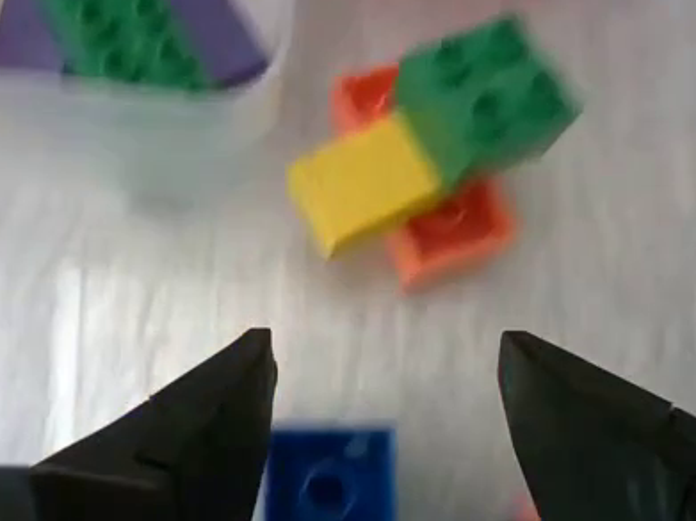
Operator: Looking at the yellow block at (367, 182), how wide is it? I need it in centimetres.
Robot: 3.5 cm
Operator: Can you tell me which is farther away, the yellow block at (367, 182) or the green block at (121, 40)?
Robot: the green block
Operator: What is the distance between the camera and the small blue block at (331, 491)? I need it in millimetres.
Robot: 143 mm
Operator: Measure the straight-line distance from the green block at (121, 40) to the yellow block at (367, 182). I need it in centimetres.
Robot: 8.9 cm
